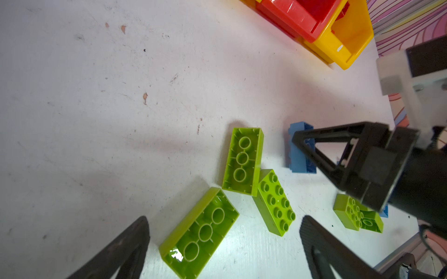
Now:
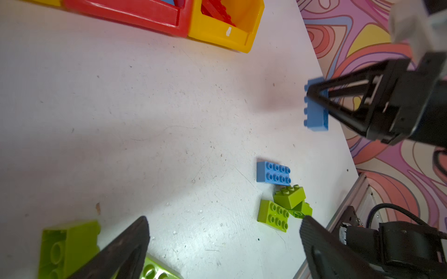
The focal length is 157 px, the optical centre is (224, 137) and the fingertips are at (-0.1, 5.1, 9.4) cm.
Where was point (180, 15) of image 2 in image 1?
[317, 26]
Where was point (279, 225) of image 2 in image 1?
[355, 221]
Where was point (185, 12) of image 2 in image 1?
[322, 25]
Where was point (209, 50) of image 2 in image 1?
[314, 59]
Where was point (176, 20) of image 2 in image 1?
[312, 29]
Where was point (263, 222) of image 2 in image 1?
[341, 210]
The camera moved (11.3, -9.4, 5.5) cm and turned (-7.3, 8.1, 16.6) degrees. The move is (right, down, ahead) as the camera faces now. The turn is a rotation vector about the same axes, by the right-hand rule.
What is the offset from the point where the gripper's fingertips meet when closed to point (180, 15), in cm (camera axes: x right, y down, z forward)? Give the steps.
Match in image 1: (317, 26)
Lens distortion: small
Corrected for the turn = (317, 26) rotated by (7.3, -8.1, -16.6) degrees = (259, -20)
Parallax in x = 259 - 180 = 79 px
Pixels from centre = 259 - 224 = 35 px
Depth = (focal length * move right - pixels from centre * move ahead) / parallax = (157 * 11.3 - 35 * 5.5) / 79 = (1774.1 - 192.5) / 79 = 1581.6 / 79 = 20.0 cm
Right of the camera ~ -5.7 cm
Down from the camera ~ -14.5 cm
From the fingertips = (right, down, depth) - fingertips = (-5.7, -14.5, 20.0) - (-0.1, 5.1, 9.4) = (-5.6, -19.6, 10.6) cm
Is that point where the fingertips would close? no
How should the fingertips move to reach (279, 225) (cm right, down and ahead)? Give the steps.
Match in image 1: (355, 221)
Lens distortion: small
Corrected for the turn = (355, 221) rotated by (7.3, -8.1, -16.6) degrees = (330, 159)
Parallax in y = 159 - 225 = -66 px
Pixels from centre = 159 - 137 = 22 px
Depth = (focal length * move down - pixels from centre * move ahead) / parallax = (157 * (-9.4) - 22 * 5.5) / (-66) = (-1475.8 - 121) / (-66) = -1596.8 / (-66) = 24.2 cm
Right of the camera ~ 8.5 cm
Down from the camera ~ 12.9 cm
From the fingertips = (right, down, depth) - fingertips = (8.5, 12.9, 24.2) - (-0.1, 5.1, 9.4) = (8.6, 7.8, 14.8) cm
Is that point where the fingertips would close? no
